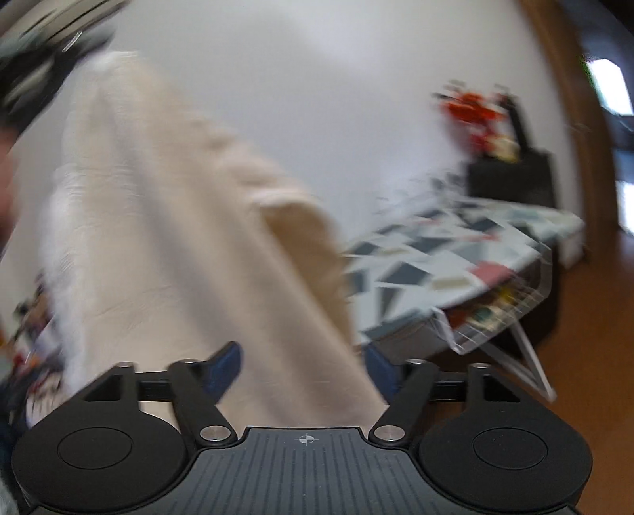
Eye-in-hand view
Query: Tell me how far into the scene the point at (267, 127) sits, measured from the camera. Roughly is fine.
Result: 87 cm
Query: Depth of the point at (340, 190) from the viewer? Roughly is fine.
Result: 94 cm
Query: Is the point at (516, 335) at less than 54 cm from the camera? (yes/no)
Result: no
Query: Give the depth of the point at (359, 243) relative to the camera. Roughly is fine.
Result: 99 cm
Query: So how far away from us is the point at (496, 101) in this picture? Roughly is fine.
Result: 89 cm
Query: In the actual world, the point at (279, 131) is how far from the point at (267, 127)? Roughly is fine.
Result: 4 cm
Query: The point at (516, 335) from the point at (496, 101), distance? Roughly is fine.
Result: 97 cm
